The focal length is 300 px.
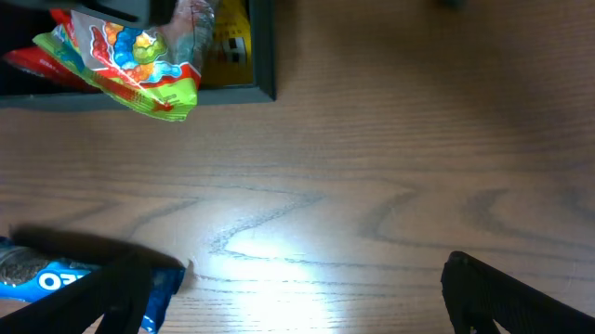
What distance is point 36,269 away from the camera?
0.26m

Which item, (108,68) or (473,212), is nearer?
(108,68)

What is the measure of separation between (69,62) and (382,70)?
23.8 centimetres

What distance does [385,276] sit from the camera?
0.27 metres

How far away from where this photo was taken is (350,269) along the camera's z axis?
0.28m

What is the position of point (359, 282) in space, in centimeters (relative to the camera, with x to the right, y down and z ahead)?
(5.9, 10.7, 27.6)

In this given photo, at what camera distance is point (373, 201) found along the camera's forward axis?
0.883 feet

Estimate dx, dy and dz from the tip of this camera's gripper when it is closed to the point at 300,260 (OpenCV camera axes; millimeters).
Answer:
(6, 52, 183)

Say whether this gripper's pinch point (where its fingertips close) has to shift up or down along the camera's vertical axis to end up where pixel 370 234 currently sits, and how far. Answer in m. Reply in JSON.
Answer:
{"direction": "down", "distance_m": 0.027}

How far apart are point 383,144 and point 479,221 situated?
10.9cm

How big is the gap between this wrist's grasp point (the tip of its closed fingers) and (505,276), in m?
0.06

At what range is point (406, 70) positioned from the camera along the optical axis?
258 millimetres

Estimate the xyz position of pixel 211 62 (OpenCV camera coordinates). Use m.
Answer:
(-0.072, -0.090, 0.262)

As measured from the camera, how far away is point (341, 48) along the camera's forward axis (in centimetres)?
26.0

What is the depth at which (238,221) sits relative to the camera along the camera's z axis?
0.913 feet

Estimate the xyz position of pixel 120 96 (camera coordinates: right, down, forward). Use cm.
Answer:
(-11.2, -4.4, 19.3)

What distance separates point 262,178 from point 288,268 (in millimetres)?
87

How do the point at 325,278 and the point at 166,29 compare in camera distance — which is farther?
the point at 325,278

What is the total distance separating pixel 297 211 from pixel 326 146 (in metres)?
0.07

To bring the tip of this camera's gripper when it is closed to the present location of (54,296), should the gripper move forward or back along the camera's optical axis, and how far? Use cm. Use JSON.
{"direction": "back", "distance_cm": 3.1}

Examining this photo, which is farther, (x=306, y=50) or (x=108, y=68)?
(x=306, y=50)

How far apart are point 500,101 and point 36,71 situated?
0.38 meters

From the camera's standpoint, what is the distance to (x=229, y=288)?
285 millimetres

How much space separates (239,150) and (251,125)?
0.03 meters

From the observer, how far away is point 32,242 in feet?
0.96
